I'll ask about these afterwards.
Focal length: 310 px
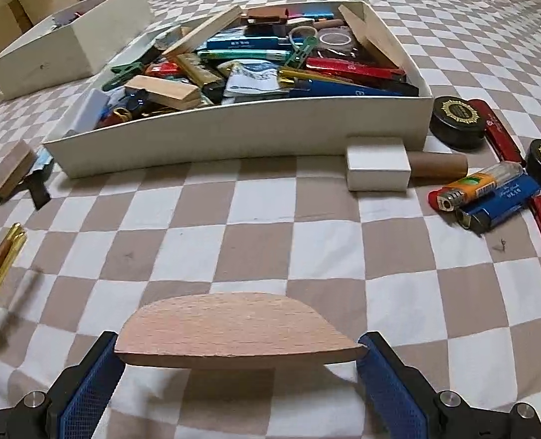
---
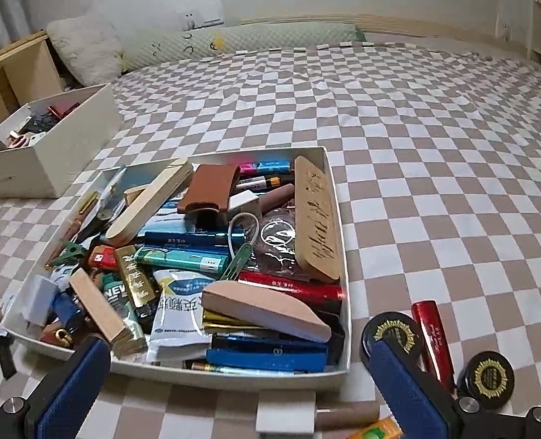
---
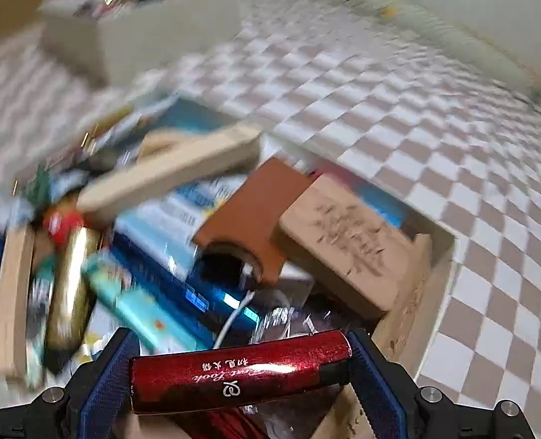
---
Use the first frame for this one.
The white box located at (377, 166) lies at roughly 173 millimeters from the camera.
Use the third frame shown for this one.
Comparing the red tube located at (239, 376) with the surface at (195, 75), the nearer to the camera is the red tube located at (239, 376).
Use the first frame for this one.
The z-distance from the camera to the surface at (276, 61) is 236 millimeters.
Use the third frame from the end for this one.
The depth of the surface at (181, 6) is 584 millimeters.
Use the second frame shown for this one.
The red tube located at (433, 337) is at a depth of 201 millimeters.
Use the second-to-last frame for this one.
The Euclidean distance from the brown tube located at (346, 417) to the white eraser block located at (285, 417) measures 41 millimeters.
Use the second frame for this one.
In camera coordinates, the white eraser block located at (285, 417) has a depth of 168 millimeters.
